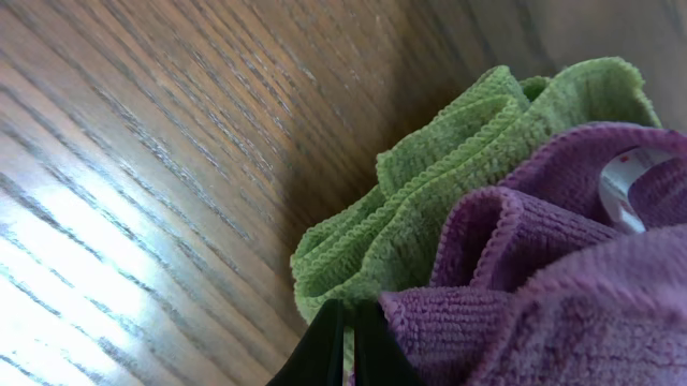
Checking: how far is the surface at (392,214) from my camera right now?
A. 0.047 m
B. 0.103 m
B.
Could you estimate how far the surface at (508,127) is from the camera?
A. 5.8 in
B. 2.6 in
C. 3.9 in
C.
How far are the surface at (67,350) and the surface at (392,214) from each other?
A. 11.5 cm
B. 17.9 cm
A.
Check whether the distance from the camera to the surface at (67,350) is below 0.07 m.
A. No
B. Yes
A.
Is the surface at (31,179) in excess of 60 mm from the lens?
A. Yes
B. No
A.
